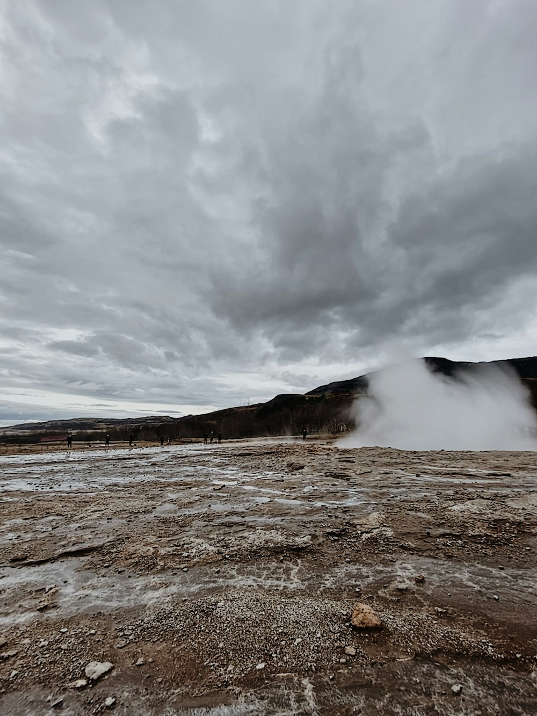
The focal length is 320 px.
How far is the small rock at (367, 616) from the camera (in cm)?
357.8
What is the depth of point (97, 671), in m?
2.998
